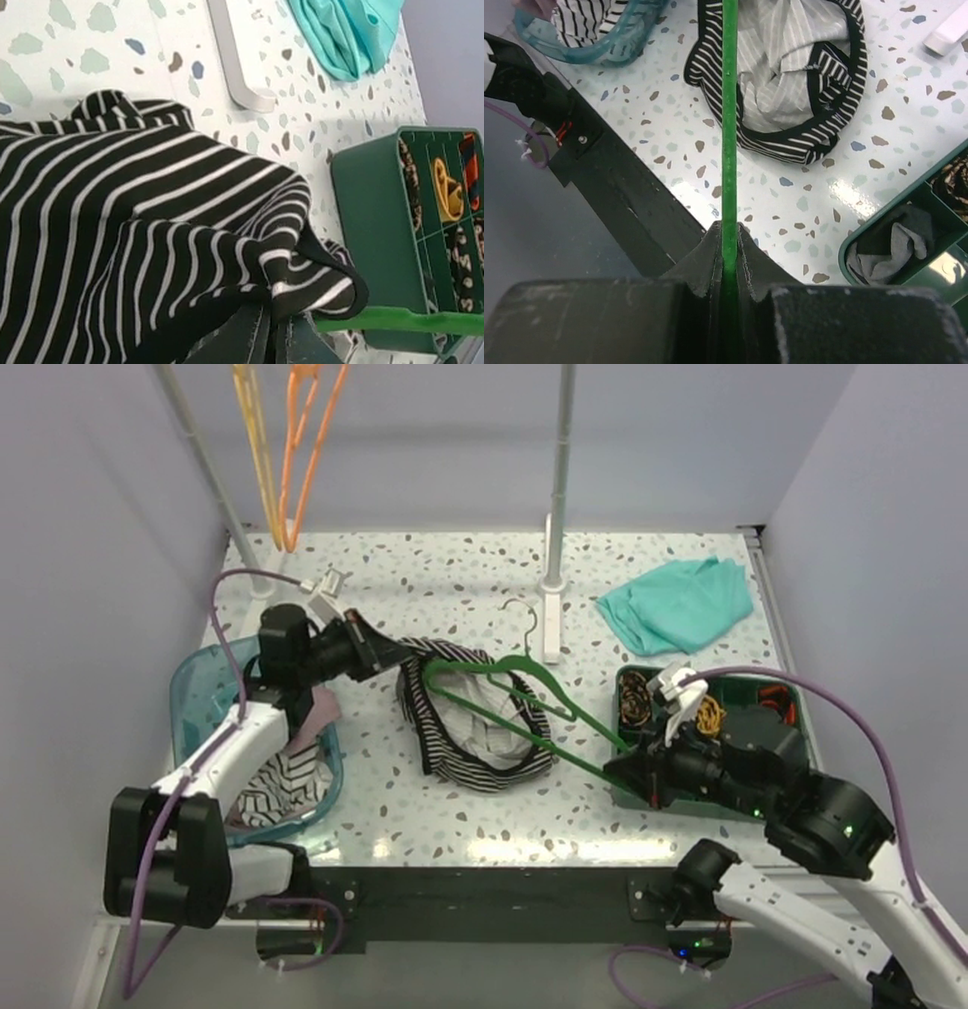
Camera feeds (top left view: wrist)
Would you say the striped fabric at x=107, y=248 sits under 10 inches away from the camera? Yes
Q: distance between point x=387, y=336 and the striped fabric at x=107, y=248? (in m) About 0.38 meters
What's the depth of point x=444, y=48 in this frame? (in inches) About 31 inches
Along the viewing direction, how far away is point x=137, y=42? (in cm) About 36 centimeters
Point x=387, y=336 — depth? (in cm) About 49 centimeters
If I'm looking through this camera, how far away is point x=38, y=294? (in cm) About 20 centimeters
